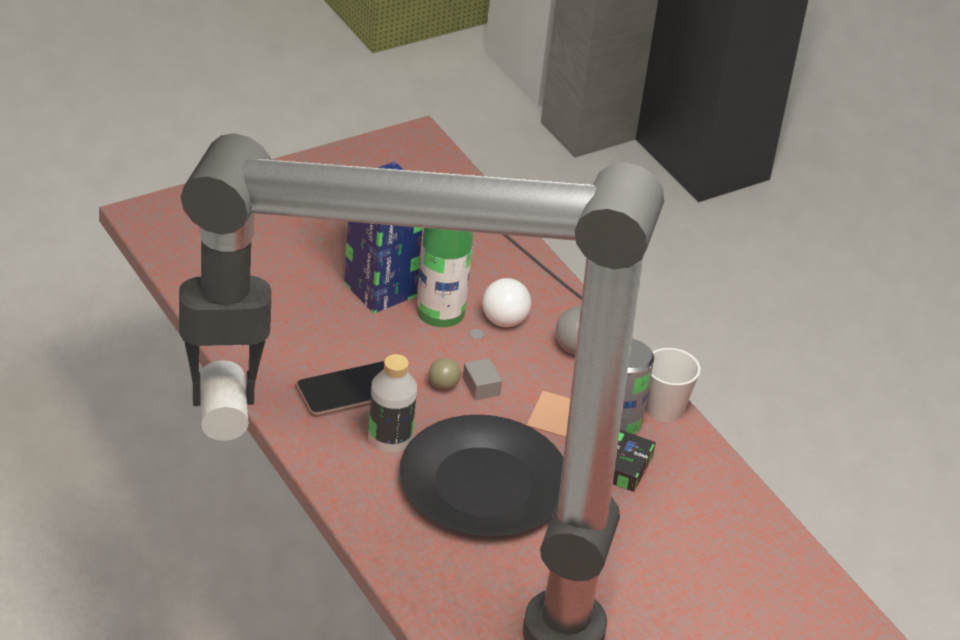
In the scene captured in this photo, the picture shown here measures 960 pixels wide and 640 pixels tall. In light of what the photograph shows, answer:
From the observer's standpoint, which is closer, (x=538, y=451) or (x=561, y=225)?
(x=561, y=225)

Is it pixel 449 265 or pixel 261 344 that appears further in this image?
pixel 449 265

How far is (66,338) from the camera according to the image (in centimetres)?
419.6

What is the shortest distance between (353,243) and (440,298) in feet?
0.47

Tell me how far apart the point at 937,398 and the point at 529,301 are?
140.6 centimetres

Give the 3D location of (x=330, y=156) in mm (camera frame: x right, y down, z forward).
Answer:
(-223, -244, 3409)

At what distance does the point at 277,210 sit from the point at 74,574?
1528 mm

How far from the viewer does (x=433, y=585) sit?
278.1 cm

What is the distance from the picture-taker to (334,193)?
7.796 ft

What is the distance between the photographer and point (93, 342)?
4194 mm

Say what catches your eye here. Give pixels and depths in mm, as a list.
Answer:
- bottle (444, 276): 3080 mm
- ball (506, 302): 3106 mm

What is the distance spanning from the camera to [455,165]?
341.9 cm

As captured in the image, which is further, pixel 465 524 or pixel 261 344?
pixel 465 524

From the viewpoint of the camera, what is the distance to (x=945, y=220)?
15.400 ft

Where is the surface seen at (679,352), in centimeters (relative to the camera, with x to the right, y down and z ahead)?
(26.4, 4.3, 302.9)

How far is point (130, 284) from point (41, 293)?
16.7cm

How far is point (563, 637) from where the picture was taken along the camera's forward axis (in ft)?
8.82

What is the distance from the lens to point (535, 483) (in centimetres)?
292.0
